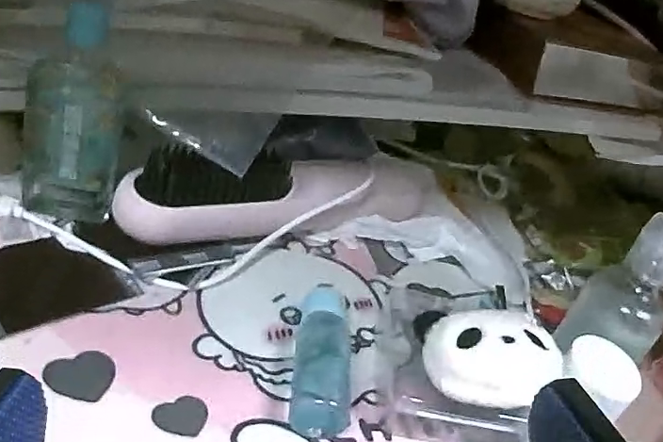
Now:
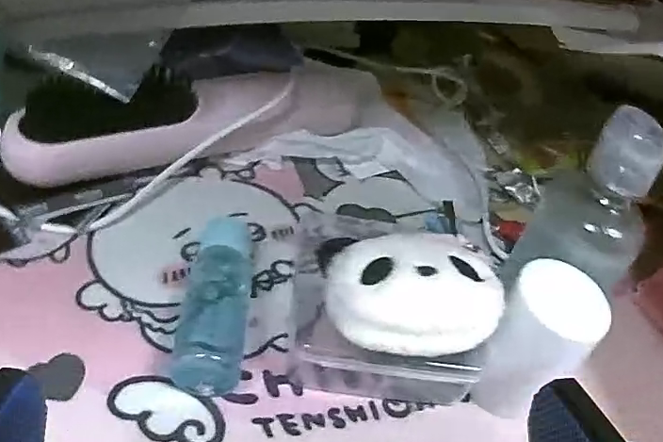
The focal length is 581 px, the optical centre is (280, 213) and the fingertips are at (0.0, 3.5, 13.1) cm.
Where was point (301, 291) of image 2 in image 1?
[387, 354]
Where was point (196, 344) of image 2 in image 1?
[307, 393]
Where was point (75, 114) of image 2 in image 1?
[187, 182]
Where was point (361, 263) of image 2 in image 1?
[455, 331]
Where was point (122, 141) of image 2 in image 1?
[226, 211]
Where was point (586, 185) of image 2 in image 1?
[623, 276]
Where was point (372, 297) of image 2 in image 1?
[464, 359]
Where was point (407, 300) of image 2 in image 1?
[492, 362]
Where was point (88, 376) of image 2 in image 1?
[211, 416]
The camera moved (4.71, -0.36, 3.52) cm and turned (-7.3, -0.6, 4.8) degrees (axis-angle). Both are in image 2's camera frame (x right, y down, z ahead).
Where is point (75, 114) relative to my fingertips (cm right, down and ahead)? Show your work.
In image 1: (187, 182)
Lens distortion: too large to triangulate
Estimated depth: about 24.7 cm
Right of the camera: about -9.2 cm
Down from the camera: about -4.4 cm
Offset = (right, down, depth) - fingertips = (-9.2, -4.4, 24.7) - (0.0, 3.5, 13.1) = (-9.2, -7.9, 11.6) cm
Between the fingers? no
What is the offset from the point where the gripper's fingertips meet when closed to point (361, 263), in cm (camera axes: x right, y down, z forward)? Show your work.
In image 1: (455, 331)
Lens distortion: too large to triangulate
Estimated depth: about 18.2 cm
Right of the camera = (x - centre x) * depth / focal length = (361 - 280) * 18.2 / 581 = 2.5 cm
Down from the camera = (y - centre y) * depth / focal length = (263 - 213) * 18.2 / 581 = 1.6 cm
Offset = (right, down, depth) - fingertips = (2.5, 1.6, 18.2) - (0.0, 3.5, 13.1) = (2.5, -1.9, 5.1) cm
Between the fingers? no
